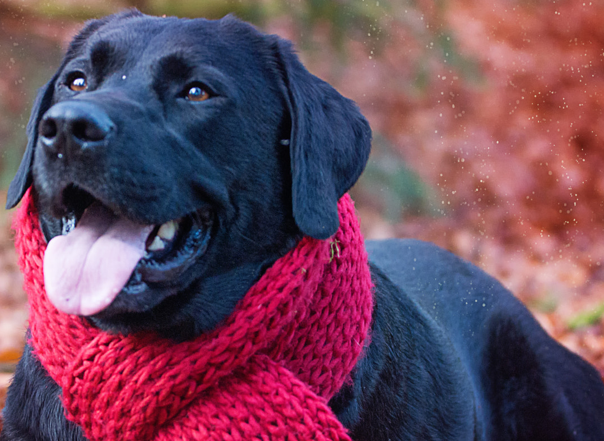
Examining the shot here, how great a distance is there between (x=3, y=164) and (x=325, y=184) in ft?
14.2

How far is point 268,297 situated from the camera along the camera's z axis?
236cm

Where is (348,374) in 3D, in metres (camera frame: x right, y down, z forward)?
(0.14, 0.45, 2.56)

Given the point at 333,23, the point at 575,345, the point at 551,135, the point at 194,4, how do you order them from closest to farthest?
the point at 575,345
the point at 333,23
the point at 194,4
the point at 551,135

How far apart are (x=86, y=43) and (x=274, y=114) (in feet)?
2.23

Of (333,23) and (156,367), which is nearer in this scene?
(156,367)

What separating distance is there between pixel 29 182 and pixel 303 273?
0.90 metres

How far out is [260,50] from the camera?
2.69 m

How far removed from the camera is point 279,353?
2392 millimetres

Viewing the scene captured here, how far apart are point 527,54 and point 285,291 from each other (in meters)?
11.1

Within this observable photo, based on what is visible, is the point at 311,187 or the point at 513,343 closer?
the point at 311,187

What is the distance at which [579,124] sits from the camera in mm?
11048

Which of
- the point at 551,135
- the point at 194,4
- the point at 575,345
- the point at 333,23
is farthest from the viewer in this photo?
the point at 551,135

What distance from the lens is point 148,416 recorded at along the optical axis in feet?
7.50

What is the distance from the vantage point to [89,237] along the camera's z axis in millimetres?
2307

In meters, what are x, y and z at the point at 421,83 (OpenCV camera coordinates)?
(1.00, -1.16, 7.42)

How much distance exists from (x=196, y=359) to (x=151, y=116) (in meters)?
0.67

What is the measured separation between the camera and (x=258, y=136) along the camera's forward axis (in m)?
2.55

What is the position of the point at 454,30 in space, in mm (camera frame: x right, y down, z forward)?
(2126, -2670, 12332)

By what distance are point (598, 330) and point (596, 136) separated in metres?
6.03

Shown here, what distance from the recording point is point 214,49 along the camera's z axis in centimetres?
259

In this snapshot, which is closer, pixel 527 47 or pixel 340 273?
pixel 340 273

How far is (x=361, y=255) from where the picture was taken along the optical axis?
265 cm
